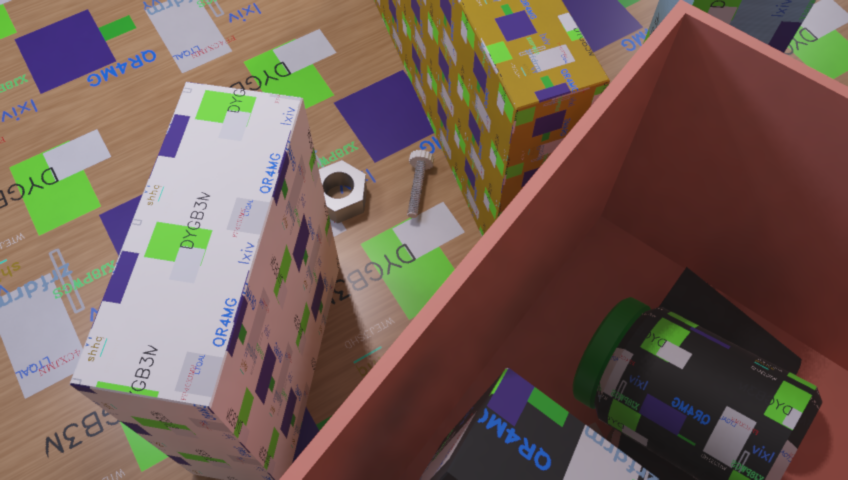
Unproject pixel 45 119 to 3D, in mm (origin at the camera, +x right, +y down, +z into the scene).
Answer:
(-310, -99, 643)

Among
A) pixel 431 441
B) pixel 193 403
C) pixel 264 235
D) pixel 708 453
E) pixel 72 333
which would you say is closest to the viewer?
pixel 193 403

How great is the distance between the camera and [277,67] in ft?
2.19

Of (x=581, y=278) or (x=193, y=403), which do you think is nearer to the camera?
(x=193, y=403)

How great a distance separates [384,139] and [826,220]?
1.078 feet

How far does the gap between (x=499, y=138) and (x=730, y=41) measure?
0.14 meters

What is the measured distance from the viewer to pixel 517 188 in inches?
19.93

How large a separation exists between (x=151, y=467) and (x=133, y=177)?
0.751ft

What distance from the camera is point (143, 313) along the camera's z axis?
1.144 feet

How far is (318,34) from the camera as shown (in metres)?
0.69

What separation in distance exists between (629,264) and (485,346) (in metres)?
0.15

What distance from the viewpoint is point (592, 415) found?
52.9 centimetres

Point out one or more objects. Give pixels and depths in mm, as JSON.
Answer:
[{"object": "nut", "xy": [348, 179], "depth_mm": 603}, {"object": "bolt", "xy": [420, 166], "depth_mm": 608}]

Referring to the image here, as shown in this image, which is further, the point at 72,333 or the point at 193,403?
the point at 72,333

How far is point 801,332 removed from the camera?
1.786ft

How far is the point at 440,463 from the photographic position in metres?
0.35

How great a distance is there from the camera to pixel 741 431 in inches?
15.70

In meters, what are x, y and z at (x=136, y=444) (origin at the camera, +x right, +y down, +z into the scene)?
(-0.192, 0.136, 0.523)
